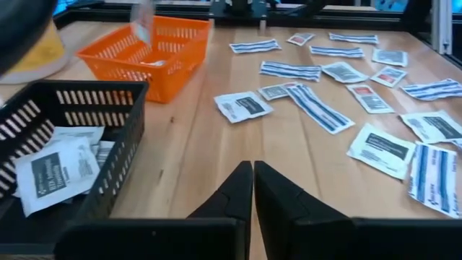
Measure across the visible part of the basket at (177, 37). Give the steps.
Physical span ≈ 15.4 cm
Edges: (79, 51), (200, 63)
Apparent span = √((200 − 79)² + (63 − 51)²) = 122 px
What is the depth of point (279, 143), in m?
0.241
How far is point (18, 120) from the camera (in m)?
0.199
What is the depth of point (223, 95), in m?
0.301
